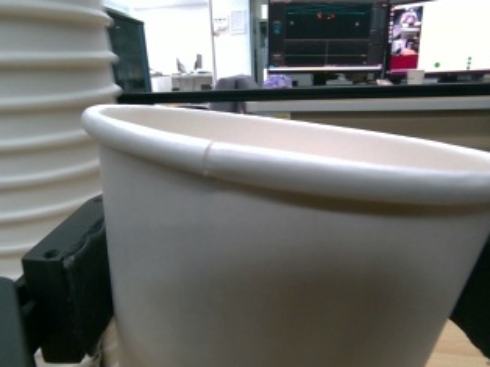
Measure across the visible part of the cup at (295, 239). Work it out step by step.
True size ≈ 6.8 cm
Endpoints: (108, 239), (486, 239)
Apparent size = 486 - 108 = 378 px
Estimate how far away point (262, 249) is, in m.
0.048
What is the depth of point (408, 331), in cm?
5.9
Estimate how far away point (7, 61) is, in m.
0.115
